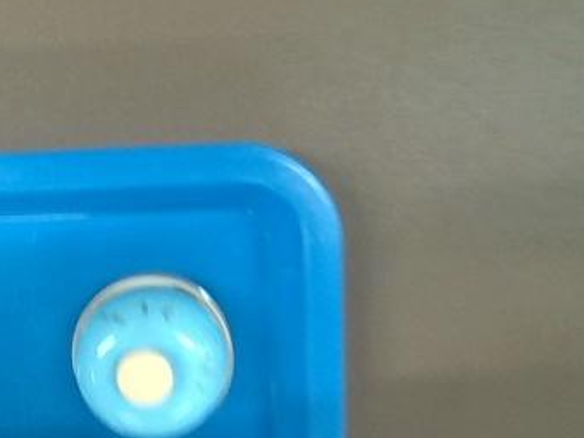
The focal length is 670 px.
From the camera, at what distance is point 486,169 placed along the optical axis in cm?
28.6

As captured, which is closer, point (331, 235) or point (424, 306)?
point (331, 235)

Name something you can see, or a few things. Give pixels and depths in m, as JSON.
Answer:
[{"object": "tray", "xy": [319, 388], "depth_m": 0.250}]

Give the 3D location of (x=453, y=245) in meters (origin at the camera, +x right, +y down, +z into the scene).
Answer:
(0.065, 0.012, 0.286)

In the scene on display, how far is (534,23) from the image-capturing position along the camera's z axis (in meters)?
0.286

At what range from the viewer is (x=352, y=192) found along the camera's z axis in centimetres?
28.0

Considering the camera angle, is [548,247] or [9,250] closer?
[9,250]

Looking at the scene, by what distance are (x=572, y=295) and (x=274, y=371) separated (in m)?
0.127

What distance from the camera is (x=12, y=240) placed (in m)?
0.262

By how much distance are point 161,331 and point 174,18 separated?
12.5 centimetres

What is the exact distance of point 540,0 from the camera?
286mm

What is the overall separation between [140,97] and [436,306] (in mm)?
149

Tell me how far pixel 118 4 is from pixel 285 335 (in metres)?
0.147

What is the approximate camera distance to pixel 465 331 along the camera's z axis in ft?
0.945

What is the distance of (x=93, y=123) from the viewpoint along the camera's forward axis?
0.875 feet

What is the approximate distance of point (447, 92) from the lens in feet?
0.928

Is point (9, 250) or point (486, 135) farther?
point (486, 135)

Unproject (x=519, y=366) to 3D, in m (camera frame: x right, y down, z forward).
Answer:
(0.095, 0.063, 0.291)
